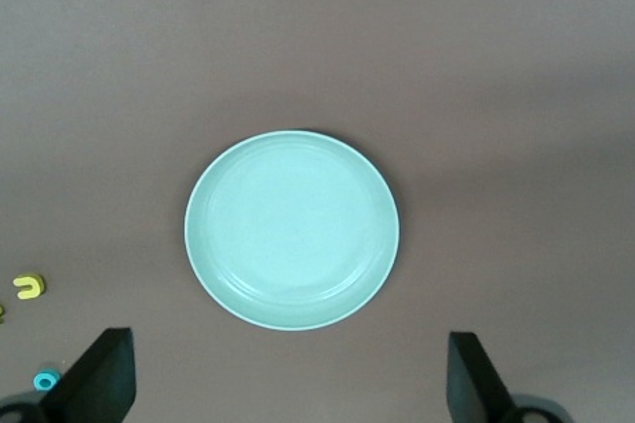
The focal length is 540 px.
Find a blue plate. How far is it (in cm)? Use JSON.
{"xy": [292, 219], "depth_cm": 51.2}
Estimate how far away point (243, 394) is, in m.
0.56
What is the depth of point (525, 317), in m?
0.54
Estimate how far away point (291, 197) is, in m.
0.51
